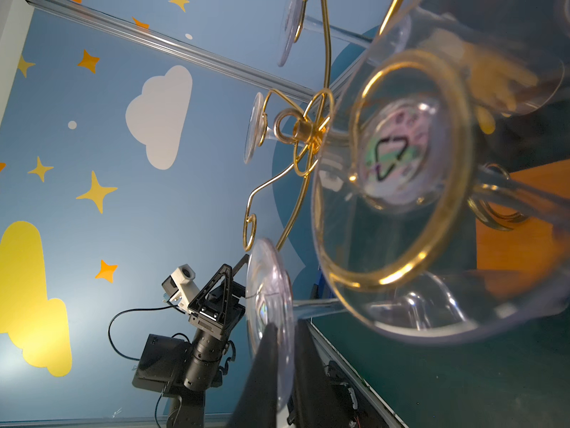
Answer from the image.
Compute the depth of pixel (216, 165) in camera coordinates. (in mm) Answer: Estimated at 766 mm.
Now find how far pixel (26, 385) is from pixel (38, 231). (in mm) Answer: The distance is about 363 mm.
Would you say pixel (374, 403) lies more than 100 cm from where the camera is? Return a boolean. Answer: false
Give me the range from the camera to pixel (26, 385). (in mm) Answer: Around 635 mm.
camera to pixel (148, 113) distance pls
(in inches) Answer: Approximately 27.6 in.
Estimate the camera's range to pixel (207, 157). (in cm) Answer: Around 75.8 cm.
